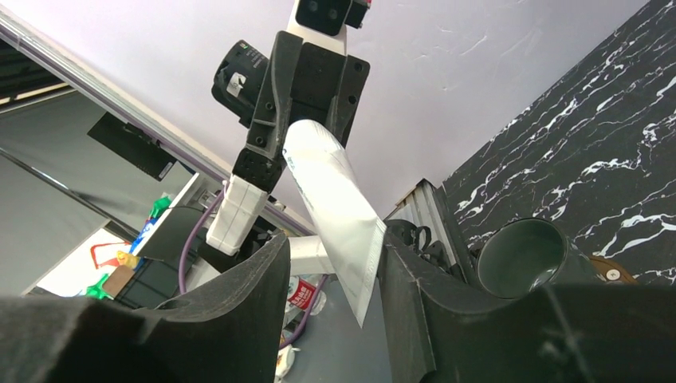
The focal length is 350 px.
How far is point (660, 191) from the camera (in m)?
0.369
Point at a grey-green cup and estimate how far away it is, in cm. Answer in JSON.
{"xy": [531, 257], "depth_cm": 36.9}
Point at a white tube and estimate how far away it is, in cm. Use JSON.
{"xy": [348, 223], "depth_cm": 14.1}
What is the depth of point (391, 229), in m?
0.514
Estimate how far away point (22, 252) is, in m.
2.382
